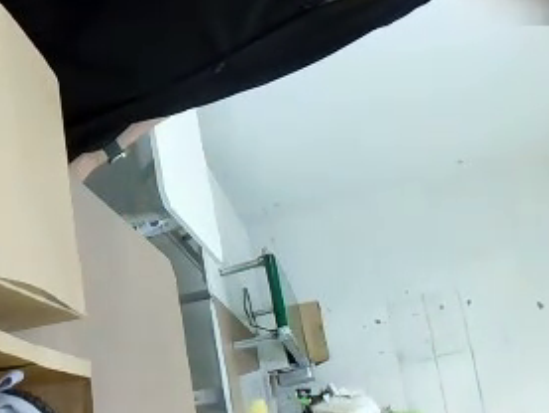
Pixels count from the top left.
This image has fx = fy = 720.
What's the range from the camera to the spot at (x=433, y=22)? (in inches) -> 119.1 inches
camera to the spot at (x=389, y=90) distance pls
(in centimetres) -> 335.9 centimetres
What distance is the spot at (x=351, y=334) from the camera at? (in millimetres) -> 3774 millimetres
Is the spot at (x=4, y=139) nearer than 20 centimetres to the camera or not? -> no
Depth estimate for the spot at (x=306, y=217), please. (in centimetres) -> 402.9 centimetres
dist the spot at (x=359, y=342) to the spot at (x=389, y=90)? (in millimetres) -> 1320 millimetres
